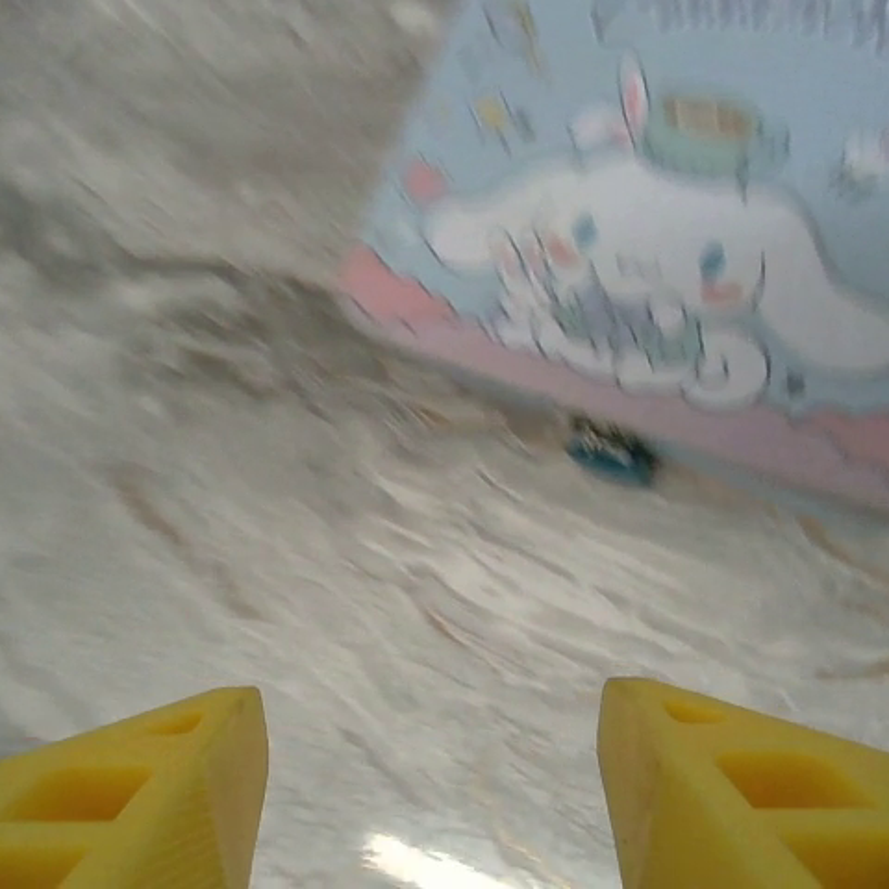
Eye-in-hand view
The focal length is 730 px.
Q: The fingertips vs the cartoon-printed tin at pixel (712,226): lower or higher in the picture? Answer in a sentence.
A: The fingertips are lower in the picture.
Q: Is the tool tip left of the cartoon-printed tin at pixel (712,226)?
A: Yes
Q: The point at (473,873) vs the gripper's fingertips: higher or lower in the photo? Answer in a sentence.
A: In the photo, the point at (473,873) appears lower than the gripper's fingertips.
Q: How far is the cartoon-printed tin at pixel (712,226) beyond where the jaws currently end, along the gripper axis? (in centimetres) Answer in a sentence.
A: In the gripper's forward direction, the gap from the tips to the cartoon-printed tin at pixel (712,226) measures 11.9 cm.
